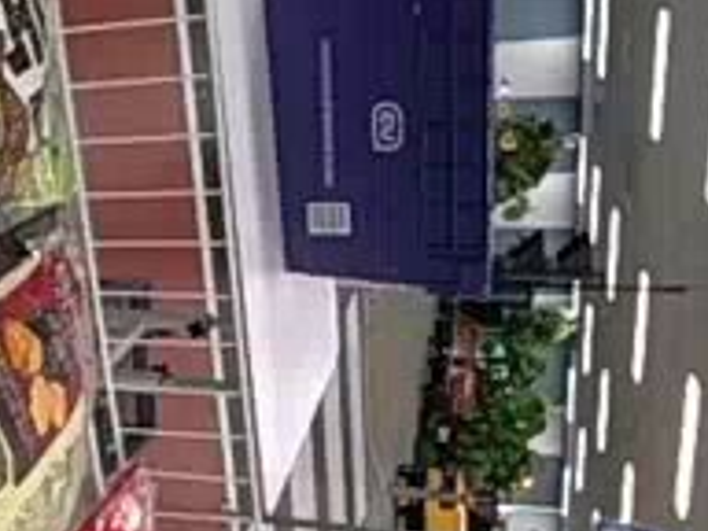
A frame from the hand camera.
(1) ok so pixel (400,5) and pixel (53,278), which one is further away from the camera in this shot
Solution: pixel (400,5)
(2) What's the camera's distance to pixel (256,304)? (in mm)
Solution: 1244
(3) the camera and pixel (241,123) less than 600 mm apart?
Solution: No.
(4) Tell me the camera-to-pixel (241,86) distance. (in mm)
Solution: 1129
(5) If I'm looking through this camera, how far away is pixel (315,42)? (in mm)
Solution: 1197
